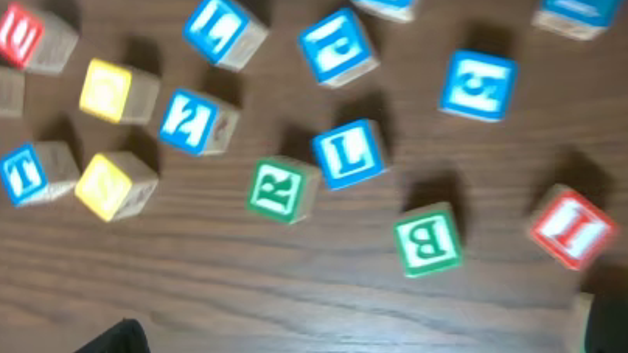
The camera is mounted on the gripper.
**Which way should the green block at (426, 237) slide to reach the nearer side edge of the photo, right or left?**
right

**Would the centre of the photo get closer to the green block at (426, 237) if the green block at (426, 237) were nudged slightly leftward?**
yes

